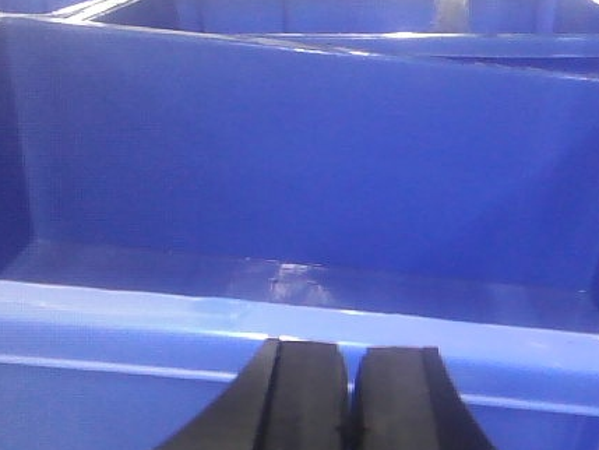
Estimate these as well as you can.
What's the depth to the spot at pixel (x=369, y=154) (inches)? 19.7 in
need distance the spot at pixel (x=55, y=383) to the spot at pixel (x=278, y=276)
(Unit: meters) 0.338 m
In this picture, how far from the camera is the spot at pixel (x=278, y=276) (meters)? 0.522 m
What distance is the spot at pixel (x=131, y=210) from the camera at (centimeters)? 53.1 cm
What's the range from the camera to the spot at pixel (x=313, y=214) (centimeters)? 52.1 cm
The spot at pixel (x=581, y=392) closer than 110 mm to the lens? Nope
